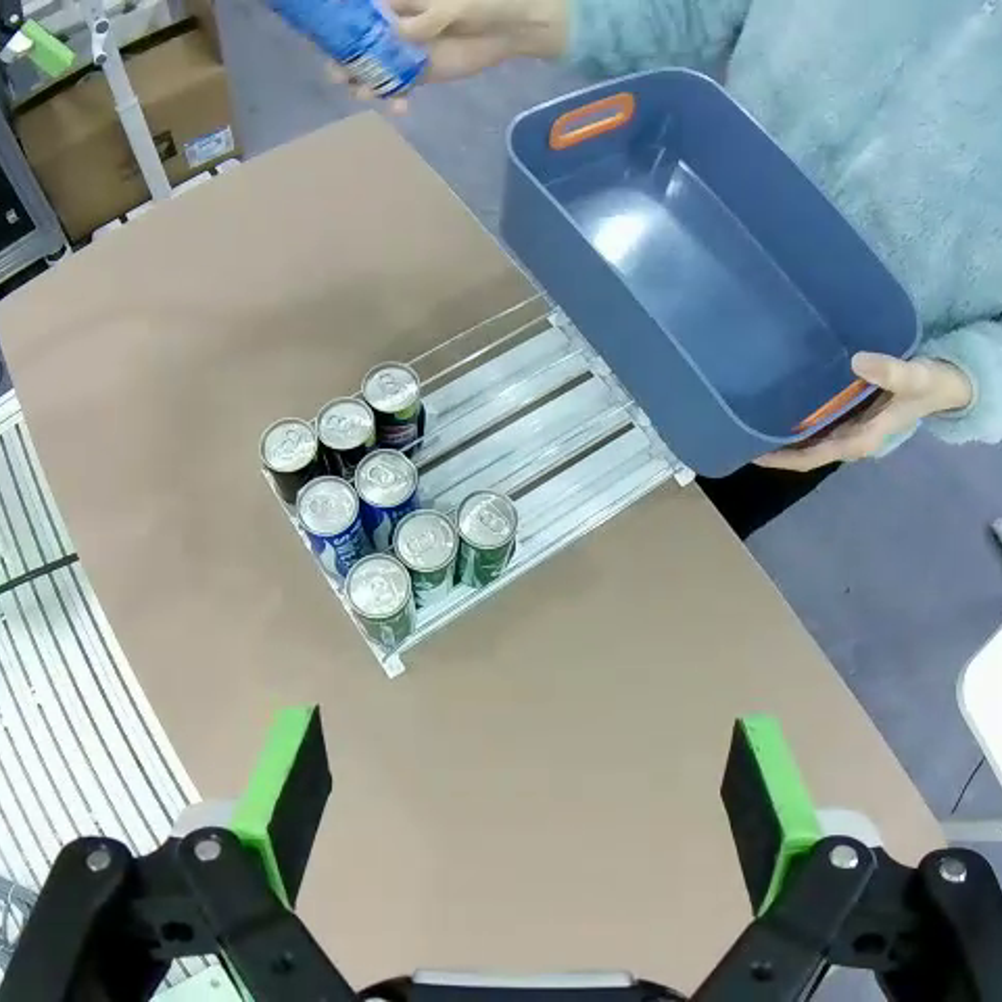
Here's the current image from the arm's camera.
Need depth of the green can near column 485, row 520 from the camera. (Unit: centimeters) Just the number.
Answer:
60.4
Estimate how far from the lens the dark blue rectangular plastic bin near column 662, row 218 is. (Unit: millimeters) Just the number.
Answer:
587
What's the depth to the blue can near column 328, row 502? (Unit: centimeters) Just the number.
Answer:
59.5
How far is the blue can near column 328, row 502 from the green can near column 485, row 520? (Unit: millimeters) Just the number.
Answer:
128
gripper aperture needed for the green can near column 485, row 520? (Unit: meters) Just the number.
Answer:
0.043
